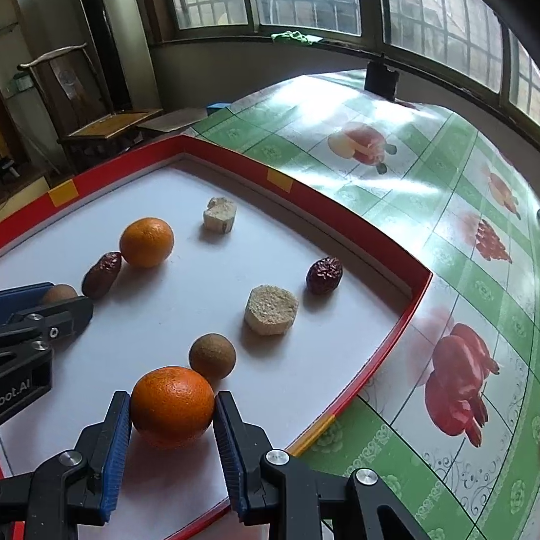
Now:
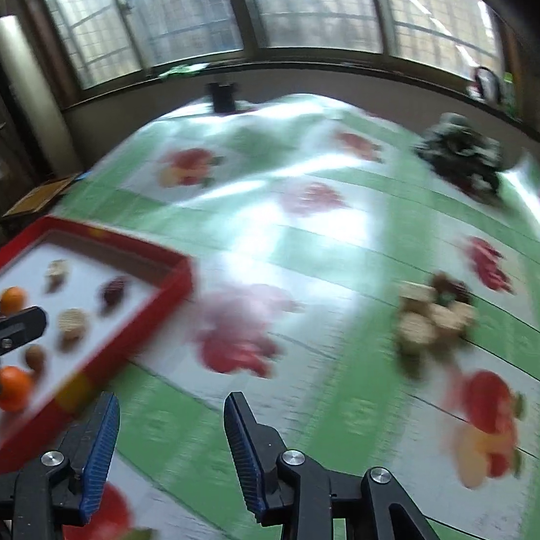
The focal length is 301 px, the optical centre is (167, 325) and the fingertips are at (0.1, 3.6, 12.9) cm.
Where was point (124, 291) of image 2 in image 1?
[337, 281]
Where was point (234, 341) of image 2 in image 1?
[456, 395]
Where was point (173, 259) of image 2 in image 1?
[399, 258]
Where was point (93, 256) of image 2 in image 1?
[260, 207]
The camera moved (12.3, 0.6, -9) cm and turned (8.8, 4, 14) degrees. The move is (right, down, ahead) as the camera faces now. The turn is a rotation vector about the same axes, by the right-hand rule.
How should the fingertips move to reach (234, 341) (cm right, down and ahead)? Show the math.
Match in image 1: (456, 395)
Lens distortion: too large to triangulate
Depth ≈ 21.1 cm
Right of the camera = (x - centre x) · depth / focal length = (234 - 167) · 21.1 / 301 = 4.7 cm
Down from the camera = (y - centre y) · depth / focal length = (341 - 325) · 21.1 / 301 = 1.1 cm
Offset = (right, down, depth) - fingertips = (4.7, 1.1, 21.1) - (0.1, 3.6, 12.9) = (4.6, -2.5, 8.2) cm
Would closing now pinch that exact spot? no
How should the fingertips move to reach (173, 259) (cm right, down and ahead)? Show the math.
Match in image 1: (399, 258)
Lens distortion: too large to triangulate
Depth ≈ 25.6 cm
Right of the camera ≈ 0.6 cm
Down from the camera ≈ -5.8 cm
Offset = (right, down, depth) - fingertips = (0.6, -5.8, 25.6) - (0.1, 3.6, 12.9) = (0.5, -9.4, 12.7) cm
Would closing now pinch that exact spot? no
